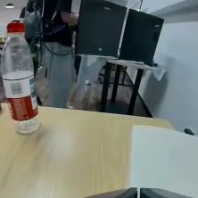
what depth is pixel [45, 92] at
215.5 centimeters.
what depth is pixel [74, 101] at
198.8 centimeters.
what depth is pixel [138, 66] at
123.1 centimeters.
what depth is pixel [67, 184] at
20.6 centimeters.
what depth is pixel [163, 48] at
163.0 centimeters.
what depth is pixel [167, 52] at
152.4 centimeters.
